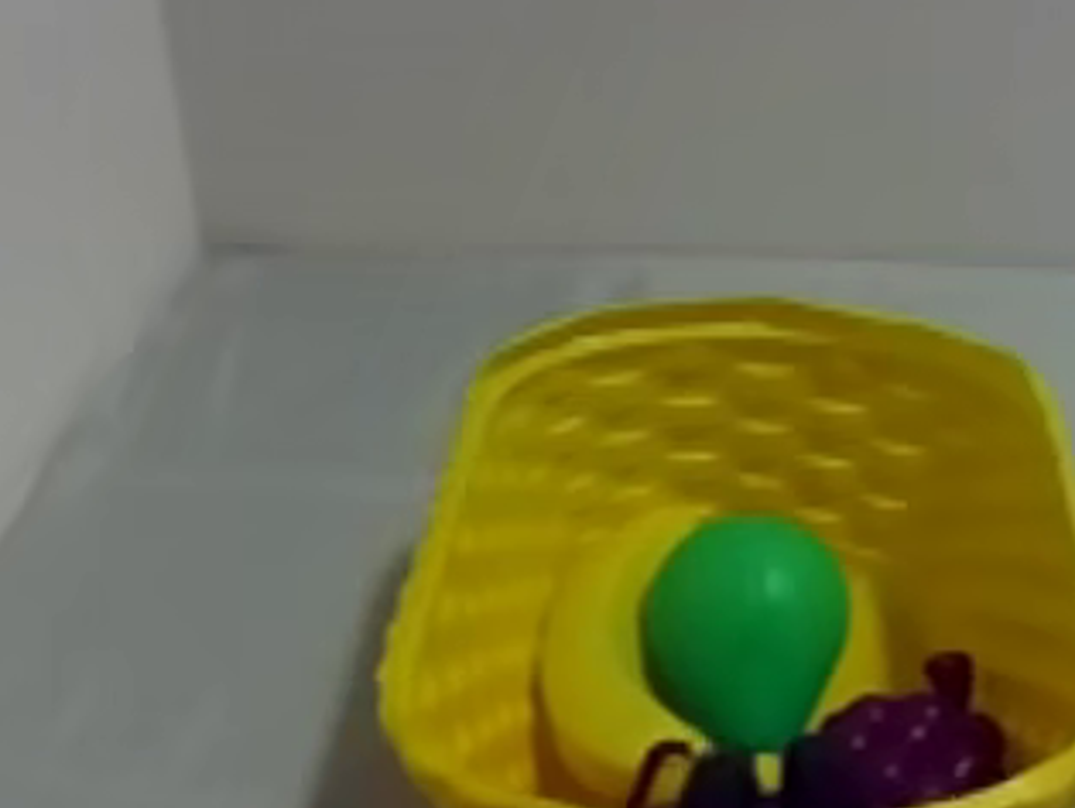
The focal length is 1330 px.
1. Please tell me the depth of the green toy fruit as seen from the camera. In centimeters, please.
It's roughly 40.6 cm from the lens.
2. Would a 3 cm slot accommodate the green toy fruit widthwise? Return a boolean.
False
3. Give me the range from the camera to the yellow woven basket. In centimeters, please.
I'd say 46.5 cm.
